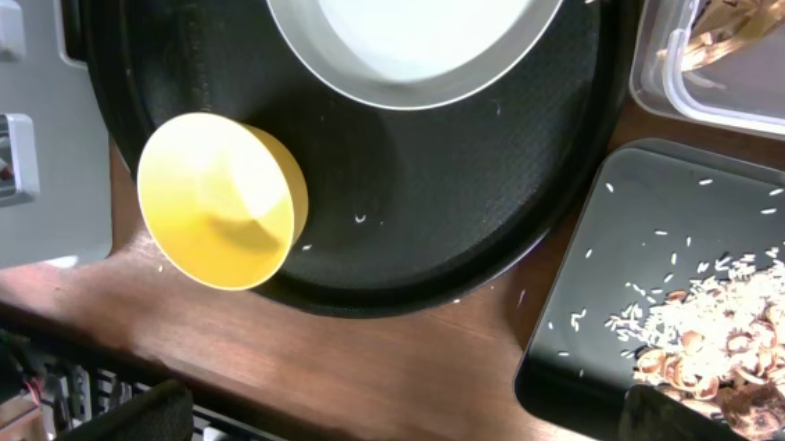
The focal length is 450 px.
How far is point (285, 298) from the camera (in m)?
0.345
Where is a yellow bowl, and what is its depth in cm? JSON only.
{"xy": [221, 185], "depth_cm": 33.9}
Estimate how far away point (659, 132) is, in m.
0.262
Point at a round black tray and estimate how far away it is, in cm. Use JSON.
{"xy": [445, 185], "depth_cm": 30.4}
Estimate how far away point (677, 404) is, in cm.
8.3
